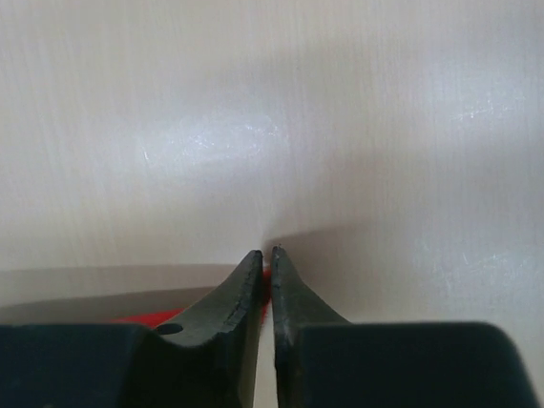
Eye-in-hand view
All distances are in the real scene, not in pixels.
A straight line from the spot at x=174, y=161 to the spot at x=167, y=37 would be 5 centimetres long.
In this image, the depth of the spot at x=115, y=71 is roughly 15 centimetres.
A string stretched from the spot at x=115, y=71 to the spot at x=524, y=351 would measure 19 centimetres.
